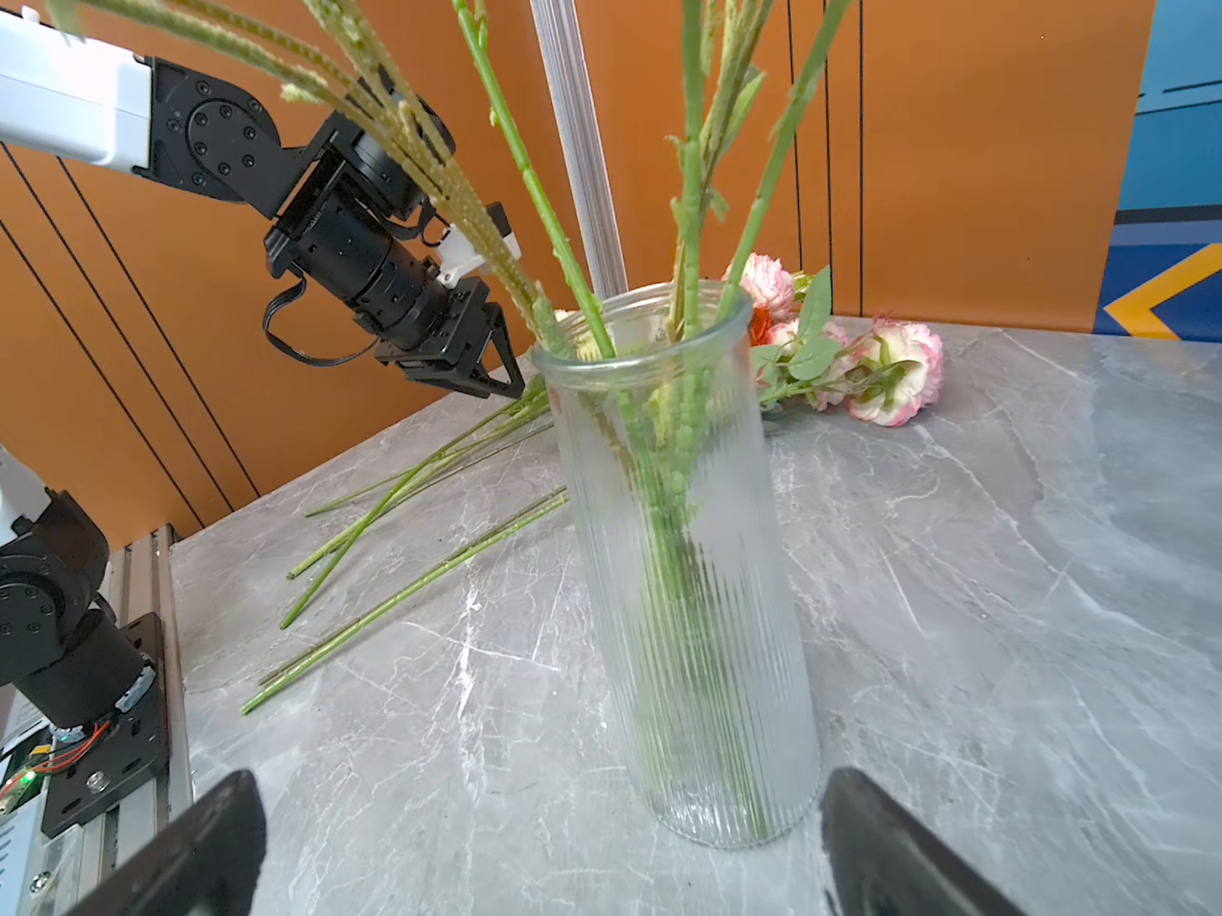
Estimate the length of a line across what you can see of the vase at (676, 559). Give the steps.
Real size ≈ 20.8 cm
Edge pixels: (636, 291), (720, 846)
Apparent size = √((720 - 636)² + (846 - 291)²) = 561 px
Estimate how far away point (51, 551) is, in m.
0.356
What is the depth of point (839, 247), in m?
0.637
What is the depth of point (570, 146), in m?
0.857
